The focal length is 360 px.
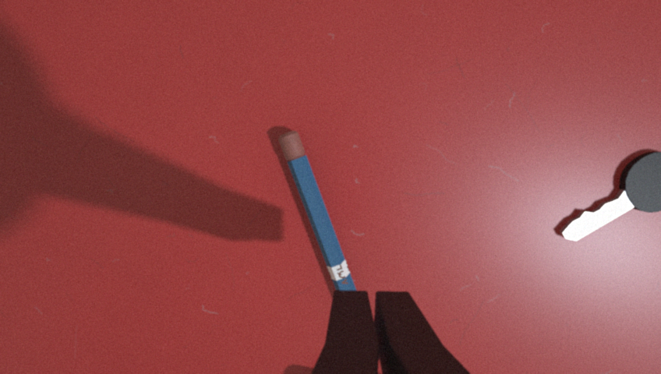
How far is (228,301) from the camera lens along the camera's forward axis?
0.460 feet

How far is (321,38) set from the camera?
0.125 metres

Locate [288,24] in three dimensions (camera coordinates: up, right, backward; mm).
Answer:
(56, -14, -125)

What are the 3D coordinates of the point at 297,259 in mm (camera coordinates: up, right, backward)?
(-28, -13, -138)

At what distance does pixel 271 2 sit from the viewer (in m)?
0.123

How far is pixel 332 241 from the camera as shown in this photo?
0.427 feet

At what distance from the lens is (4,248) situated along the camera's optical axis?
0.444 feet

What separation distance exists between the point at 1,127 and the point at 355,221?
0.131 m

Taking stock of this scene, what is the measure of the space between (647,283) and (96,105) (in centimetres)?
21.8

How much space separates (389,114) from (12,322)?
16.5 cm

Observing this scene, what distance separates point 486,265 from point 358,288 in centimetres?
5.1

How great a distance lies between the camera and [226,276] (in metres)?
0.139

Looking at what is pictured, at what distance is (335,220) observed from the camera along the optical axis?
0.136 meters

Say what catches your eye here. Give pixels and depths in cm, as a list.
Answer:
- key (629, 196): 13.3 cm
- pencil (316, 210): 12.8 cm

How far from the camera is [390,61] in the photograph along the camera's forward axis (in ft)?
0.417
